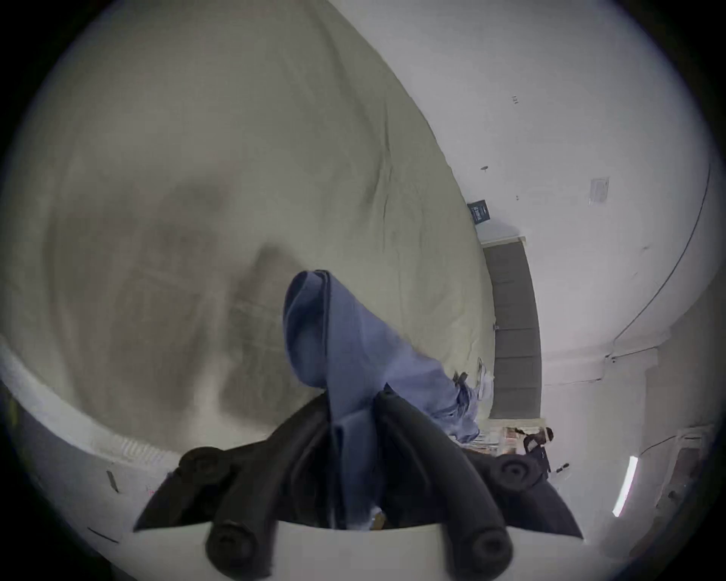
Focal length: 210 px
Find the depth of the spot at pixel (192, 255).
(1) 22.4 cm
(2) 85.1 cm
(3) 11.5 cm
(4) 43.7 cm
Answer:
(3)
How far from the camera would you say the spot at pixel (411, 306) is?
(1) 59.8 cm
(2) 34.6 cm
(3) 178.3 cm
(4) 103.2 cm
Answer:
(2)
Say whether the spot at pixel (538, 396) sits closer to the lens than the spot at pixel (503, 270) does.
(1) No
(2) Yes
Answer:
(2)
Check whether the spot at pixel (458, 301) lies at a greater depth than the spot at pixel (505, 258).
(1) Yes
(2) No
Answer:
(2)
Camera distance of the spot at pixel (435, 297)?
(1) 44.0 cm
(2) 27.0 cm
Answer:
(1)
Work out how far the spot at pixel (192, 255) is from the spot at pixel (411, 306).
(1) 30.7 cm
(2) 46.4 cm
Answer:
(1)
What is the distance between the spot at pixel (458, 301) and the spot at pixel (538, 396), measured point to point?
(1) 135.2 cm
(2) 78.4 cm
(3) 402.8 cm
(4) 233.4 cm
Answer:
(2)
